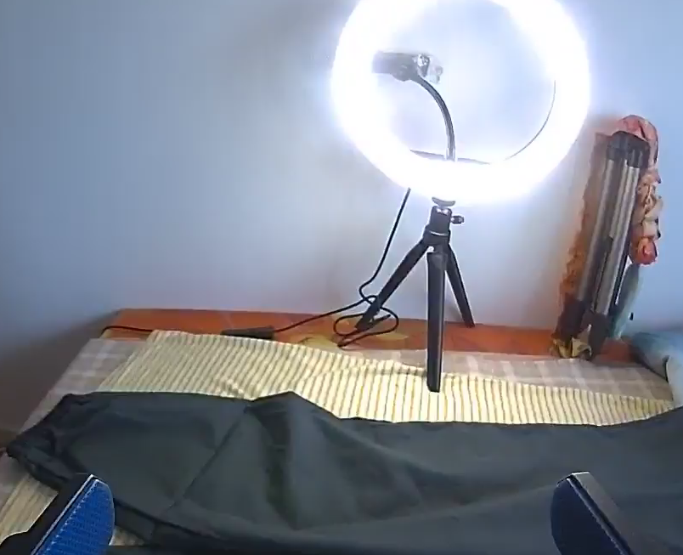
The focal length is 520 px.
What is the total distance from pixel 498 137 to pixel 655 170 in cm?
19.9

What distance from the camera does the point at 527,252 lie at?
0.656m

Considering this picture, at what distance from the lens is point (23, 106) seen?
2.004 feet

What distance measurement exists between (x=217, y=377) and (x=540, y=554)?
39.2 centimetres

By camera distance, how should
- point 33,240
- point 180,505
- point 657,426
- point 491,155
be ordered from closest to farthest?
point 180,505 < point 657,426 < point 491,155 < point 33,240

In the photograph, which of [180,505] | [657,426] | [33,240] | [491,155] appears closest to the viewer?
[180,505]

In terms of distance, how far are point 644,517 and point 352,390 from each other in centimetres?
33.3

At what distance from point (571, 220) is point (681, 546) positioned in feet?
1.379

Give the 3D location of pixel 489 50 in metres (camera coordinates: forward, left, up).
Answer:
(0.540, -0.168, 0.260)

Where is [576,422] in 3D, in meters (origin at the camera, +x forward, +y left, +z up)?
(0.518, -0.259, -0.155)

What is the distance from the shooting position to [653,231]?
22.09 inches

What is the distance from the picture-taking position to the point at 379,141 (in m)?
0.521

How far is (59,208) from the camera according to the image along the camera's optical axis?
0.678 m

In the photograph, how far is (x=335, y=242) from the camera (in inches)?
26.59

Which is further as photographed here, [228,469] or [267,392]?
[267,392]

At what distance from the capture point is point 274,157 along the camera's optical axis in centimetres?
63.1

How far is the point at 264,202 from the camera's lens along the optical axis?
0.657 meters

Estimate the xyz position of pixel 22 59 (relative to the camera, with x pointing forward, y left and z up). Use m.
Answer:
(0.581, 0.436, 0.312)

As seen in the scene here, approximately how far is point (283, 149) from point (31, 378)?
63.9 centimetres

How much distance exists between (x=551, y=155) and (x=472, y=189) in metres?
0.094

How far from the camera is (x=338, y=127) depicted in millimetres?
607

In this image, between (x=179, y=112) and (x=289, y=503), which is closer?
(x=289, y=503)

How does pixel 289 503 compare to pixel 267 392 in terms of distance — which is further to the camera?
pixel 267 392
